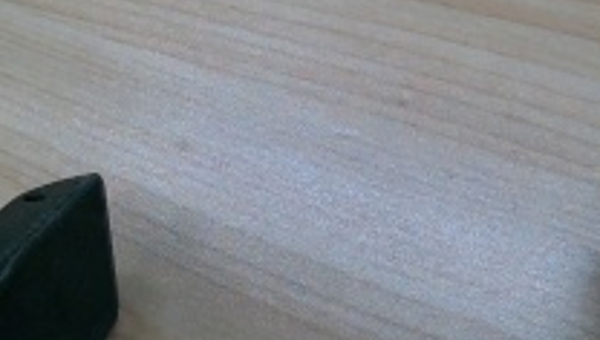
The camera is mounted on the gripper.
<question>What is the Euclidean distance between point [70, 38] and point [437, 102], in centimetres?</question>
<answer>7.4cm.</answer>
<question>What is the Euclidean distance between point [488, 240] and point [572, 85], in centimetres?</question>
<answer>3.8cm.</answer>
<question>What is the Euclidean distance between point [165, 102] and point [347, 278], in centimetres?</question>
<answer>4.8cm.</answer>
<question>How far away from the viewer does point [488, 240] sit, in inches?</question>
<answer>4.1in.</answer>
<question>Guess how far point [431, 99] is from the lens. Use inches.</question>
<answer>4.7in.</answer>
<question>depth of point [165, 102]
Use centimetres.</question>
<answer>12.0cm.</answer>
